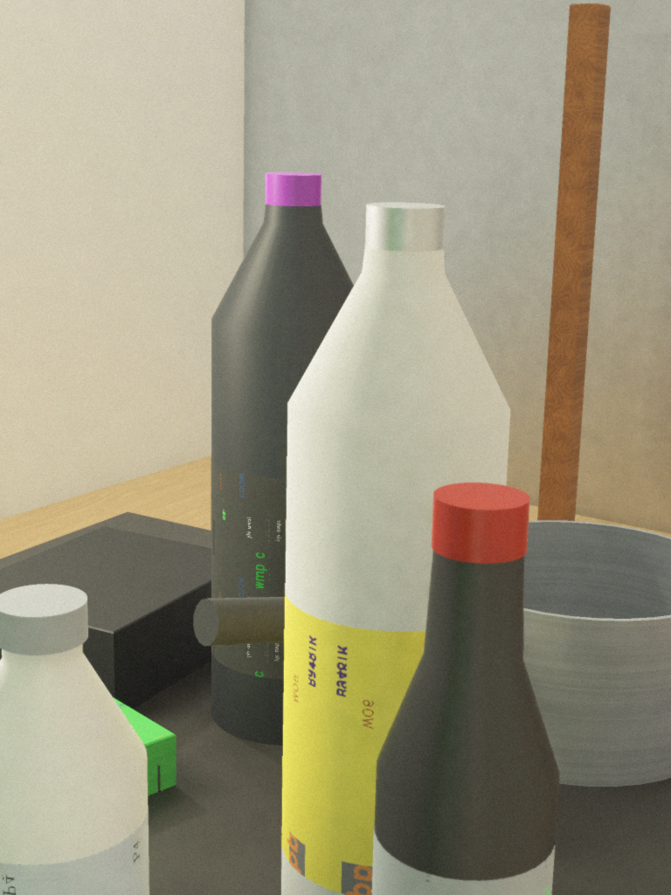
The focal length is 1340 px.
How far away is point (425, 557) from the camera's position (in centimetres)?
50.2

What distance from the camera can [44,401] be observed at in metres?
4.16

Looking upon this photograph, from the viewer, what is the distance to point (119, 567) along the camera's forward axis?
0.86m

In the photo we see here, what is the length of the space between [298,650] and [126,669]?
0.27 metres

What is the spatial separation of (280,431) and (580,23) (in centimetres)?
290.4

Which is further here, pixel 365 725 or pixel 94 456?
pixel 94 456

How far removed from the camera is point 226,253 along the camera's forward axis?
15.646ft

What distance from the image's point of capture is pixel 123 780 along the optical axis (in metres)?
0.44

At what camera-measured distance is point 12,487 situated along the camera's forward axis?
13.482 feet

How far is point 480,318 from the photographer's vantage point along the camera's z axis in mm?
4337

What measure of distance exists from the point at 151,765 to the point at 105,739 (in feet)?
0.86

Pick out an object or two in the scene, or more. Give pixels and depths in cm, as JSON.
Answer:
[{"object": "bottle", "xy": [469, 721], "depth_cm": 41.4}]

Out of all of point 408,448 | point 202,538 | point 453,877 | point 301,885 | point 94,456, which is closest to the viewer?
point 453,877

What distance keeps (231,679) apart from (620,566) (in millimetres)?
261

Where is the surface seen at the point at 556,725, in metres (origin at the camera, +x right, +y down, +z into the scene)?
(0.116, 0.146, 0.706)

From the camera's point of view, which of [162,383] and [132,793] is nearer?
[132,793]

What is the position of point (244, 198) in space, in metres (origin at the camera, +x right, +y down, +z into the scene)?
(-0.326, -0.889, 4.795)

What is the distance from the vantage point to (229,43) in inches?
181.07
